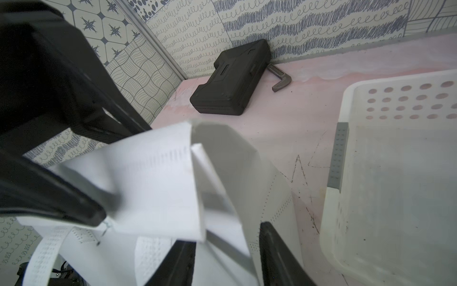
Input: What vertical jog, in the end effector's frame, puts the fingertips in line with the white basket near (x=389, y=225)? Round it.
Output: down by 8 centimeters
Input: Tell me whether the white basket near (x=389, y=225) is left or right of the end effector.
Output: right
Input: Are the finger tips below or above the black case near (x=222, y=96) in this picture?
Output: below
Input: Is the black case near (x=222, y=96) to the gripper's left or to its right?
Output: left
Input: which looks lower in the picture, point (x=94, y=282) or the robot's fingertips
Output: point (x=94, y=282)
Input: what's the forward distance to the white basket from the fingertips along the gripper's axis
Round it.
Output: 6 centimeters
